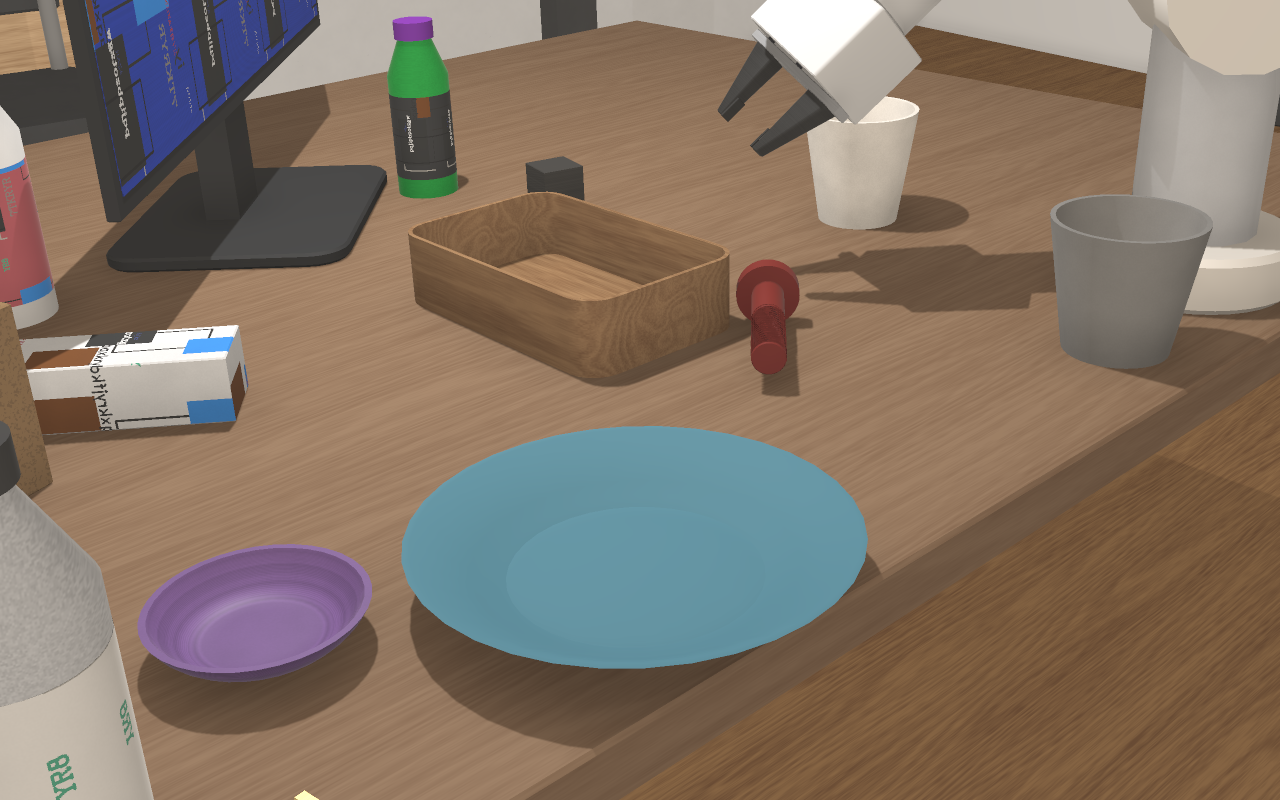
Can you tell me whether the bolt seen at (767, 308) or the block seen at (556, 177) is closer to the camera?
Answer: bolt
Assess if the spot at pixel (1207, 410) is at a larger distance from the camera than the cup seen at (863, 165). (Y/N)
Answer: N.
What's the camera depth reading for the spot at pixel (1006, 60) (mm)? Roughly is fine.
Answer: 4308
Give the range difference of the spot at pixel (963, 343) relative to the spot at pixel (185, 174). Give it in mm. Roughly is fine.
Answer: -369
